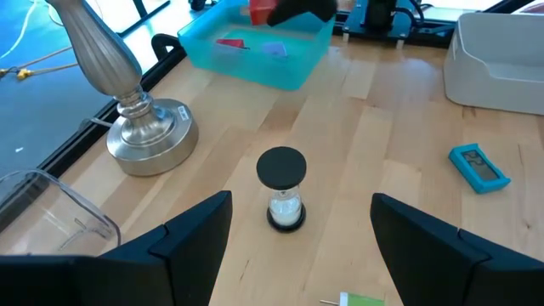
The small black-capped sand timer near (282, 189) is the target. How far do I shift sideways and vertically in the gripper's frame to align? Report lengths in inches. 0.1 left, 2.2 down
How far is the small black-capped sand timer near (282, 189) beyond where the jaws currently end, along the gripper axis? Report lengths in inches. 4.8
